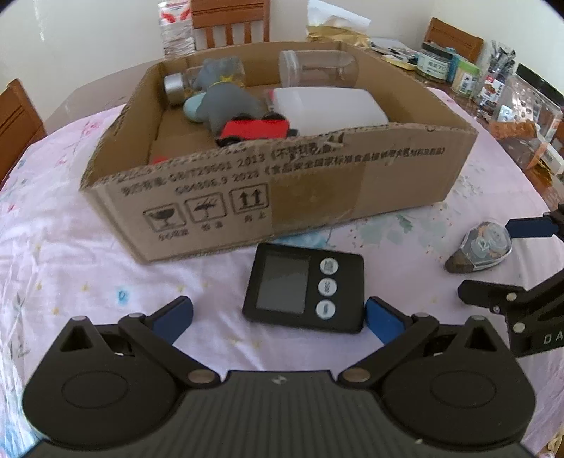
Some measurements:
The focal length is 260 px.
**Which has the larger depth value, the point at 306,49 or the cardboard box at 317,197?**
The point at 306,49.

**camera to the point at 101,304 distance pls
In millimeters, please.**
145 mm.

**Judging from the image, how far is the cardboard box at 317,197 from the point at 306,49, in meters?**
0.252 m.

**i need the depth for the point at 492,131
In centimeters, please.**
27.7 cm.

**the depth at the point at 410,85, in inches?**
7.4 in.

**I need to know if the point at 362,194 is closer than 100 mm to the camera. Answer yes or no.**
No.

